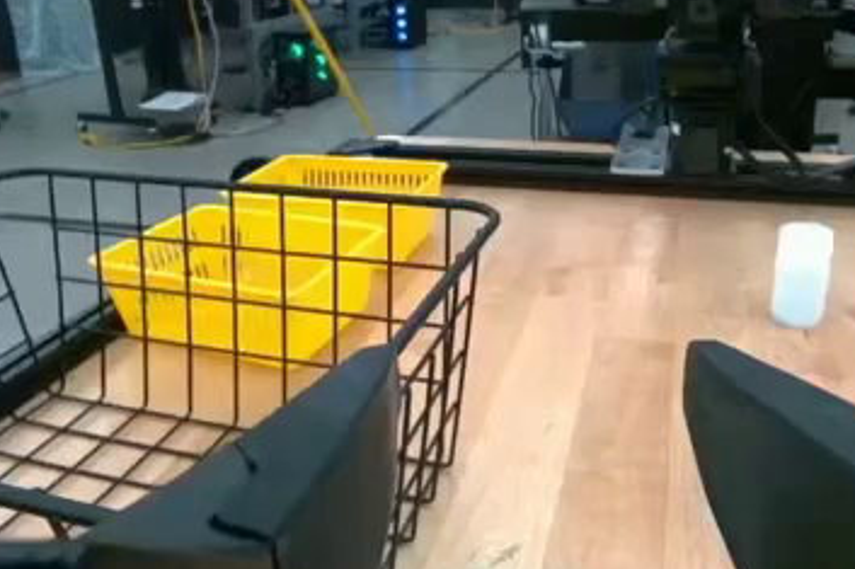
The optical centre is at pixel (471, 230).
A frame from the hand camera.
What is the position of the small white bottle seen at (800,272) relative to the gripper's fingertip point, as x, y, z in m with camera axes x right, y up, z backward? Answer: [0.200, -0.008, -0.390]
